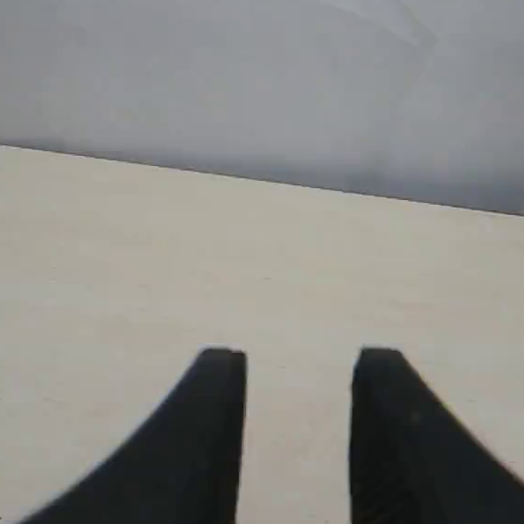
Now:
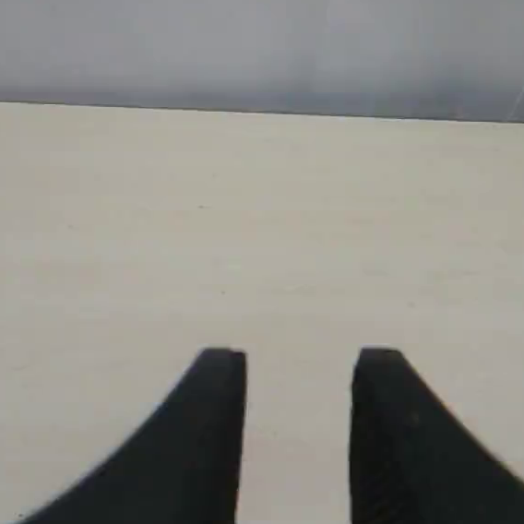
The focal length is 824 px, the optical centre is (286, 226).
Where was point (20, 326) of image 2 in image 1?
[86, 382]
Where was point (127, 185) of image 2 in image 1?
[198, 251]
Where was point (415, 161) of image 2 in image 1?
[482, 255]
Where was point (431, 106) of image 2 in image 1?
[501, 200]
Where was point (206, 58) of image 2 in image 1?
[283, 133]
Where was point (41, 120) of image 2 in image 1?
[119, 178]
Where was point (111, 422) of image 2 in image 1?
hidden
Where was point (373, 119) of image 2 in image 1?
[442, 208]
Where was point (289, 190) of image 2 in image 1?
[355, 271]
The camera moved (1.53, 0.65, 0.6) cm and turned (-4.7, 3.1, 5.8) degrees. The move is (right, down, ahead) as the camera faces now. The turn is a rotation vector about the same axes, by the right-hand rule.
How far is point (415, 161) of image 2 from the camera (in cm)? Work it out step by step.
In image 1: (482, 255)
Lens distortion: small
Without the rotation = (482, 255) rotated by (4.7, -3.1, -5.8) degrees = (434, 170)
Parallax in x = 434 − 415 = 19 px
Pixels from centre = 434 − 286 = 148 px
Depth = (focal length × move right − pixels from centre × move ahead) / parallax = (824 × 1.53 − 148 × 0.6) / 19 = (1260.72 − 88.8) / 19 = 1171.92 / 19 = 61.7 cm
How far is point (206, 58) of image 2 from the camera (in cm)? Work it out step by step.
In image 1: (283, 133)
Lens distortion: small
Without the rotation = (283, 133) rotated by (4.7, -3.1, -5.8) degrees = (225, 67)
Parallax in x = 225 − 206 = 19 px
Pixels from centre = 225 − 286 = -61 px
Depth = (focal length × move right − pixels from centre × move ahead) / parallax = (824 × 1.53 − (-61) × 0.6) / 19 = (1260.72 − (-36.6)) / 19 = 1297.32 / 19 = 68.3 cm
